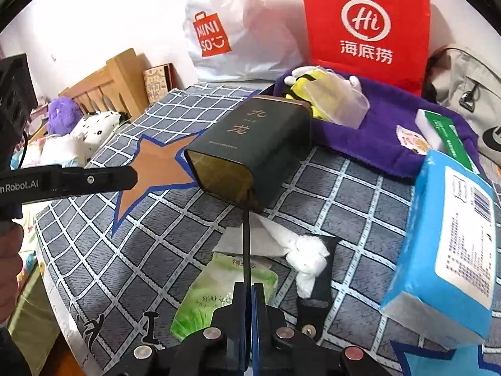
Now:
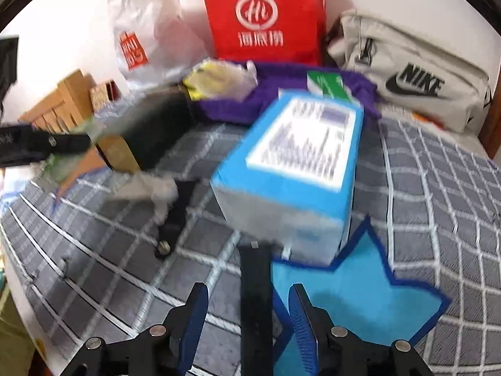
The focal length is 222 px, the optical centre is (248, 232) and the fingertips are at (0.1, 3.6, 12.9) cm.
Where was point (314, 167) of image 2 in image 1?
[479, 281]
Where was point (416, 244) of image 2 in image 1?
[500, 330]
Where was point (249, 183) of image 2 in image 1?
[439, 301]
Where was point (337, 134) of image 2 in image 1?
[487, 233]
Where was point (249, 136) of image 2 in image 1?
[424, 227]
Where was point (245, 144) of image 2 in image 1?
[425, 241]
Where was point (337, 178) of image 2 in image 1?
[490, 293]
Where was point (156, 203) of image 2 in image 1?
[296, 271]
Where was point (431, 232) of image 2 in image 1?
out of view
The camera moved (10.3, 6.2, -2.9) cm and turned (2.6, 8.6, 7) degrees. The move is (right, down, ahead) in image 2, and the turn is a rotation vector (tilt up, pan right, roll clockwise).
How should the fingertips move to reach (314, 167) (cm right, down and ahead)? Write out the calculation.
Same point in image 1: (479, 281)
Lens distortion: too large to triangulate
Depth ≈ 13.4 cm
Right of the camera ≈ 4.2 cm
Down from the camera ≈ -4.2 cm
Offset = (right, down, depth) - fingertips = (4.2, -4.2, 13.4) - (0.1, 3.6, 12.9) = (4.1, -7.8, 0.5) cm
Between the fingers? no
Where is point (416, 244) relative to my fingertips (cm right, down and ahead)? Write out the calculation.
Same point in image 1: (500, 330)
Lens distortion: too large to triangulate
Depth ≈ 14.7 cm
Right of the camera ≈ 14.1 cm
Down from the camera ≈ 1.0 cm
Offset = (right, down, depth) - fingertips = (14.1, 1.0, 14.7) - (0.1, 3.6, 12.9) = (14.0, -2.6, 1.8) cm
Between the fingers? no
